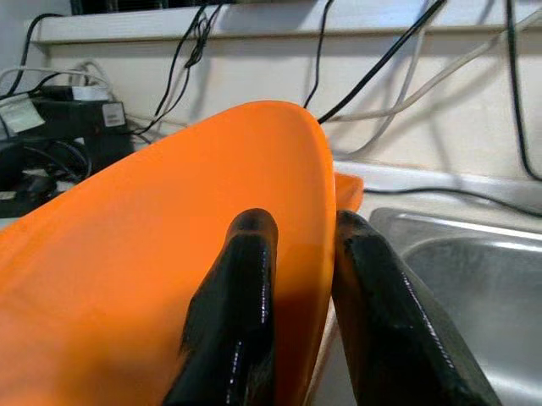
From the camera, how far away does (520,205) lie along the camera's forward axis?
1.336 ft

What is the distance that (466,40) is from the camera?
1.260 ft

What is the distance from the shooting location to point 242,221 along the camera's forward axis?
0.083 meters

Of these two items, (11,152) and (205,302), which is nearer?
(205,302)

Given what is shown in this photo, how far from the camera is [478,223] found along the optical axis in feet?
1.228

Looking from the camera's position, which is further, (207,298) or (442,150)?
(442,150)

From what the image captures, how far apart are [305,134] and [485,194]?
395 millimetres

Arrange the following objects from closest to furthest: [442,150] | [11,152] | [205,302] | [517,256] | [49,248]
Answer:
[205,302]
[49,248]
[517,256]
[11,152]
[442,150]

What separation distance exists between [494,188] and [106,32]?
2.073 ft

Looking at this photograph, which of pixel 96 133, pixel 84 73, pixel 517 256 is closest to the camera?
pixel 517 256

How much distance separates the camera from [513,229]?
0.359m

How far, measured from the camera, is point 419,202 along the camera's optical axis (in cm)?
43.4

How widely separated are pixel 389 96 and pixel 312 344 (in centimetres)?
42.1

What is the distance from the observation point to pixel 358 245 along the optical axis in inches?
2.91

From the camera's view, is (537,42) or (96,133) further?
(96,133)

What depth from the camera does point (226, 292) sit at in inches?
2.46

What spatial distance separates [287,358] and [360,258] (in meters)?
0.027

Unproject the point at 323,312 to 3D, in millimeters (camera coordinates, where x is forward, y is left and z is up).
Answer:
(75, -12, -25)

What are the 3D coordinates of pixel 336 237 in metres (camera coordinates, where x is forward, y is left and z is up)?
(0.082, -0.016, -0.009)

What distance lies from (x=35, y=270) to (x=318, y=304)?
19.8 cm

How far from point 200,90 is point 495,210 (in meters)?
0.447

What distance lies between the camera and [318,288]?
0.078 m

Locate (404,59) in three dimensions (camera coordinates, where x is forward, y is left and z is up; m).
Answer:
(0.416, -0.165, 0.171)
